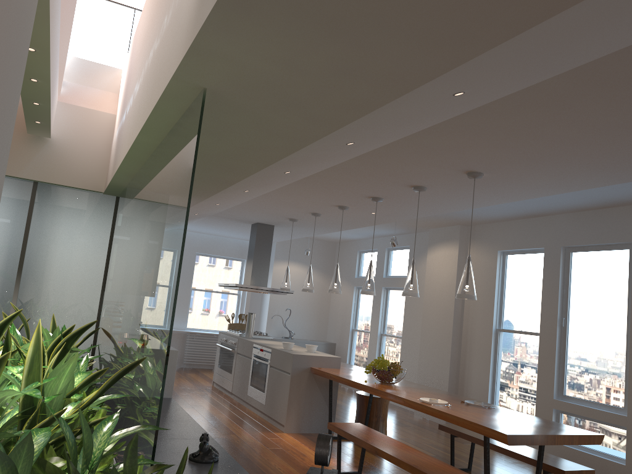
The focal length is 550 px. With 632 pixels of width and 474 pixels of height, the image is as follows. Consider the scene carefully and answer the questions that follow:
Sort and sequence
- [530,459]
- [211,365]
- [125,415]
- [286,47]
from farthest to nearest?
[211,365] > [530,459] > [125,415] > [286,47]

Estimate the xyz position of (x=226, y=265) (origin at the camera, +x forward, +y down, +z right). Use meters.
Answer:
(10.83, 0.57, -1.77)

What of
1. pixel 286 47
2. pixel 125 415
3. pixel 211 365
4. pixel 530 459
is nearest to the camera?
pixel 286 47

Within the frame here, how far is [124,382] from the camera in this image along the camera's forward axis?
326 cm

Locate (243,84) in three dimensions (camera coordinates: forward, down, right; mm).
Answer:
(2384, -663, -316)

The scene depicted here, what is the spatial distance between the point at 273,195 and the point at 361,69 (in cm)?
399

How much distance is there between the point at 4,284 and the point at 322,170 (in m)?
3.21

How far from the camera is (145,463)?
82.7 inches

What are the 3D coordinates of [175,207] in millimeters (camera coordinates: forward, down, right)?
(2640, -144, -677)

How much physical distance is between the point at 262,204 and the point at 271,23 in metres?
4.88

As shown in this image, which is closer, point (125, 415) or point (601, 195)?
point (125, 415)

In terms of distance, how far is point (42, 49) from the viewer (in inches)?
130

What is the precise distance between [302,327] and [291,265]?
123 centimetres

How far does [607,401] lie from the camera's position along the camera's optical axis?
547 centimetres

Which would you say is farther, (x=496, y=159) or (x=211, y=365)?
(x=211, y=365)

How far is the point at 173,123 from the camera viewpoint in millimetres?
3038

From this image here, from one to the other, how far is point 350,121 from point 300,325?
8338mm

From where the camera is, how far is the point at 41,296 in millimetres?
5311

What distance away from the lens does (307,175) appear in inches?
194

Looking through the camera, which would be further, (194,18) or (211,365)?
(211,365)

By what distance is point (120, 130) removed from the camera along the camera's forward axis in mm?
4793

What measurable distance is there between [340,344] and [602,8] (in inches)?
361

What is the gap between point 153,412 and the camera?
2.35 m
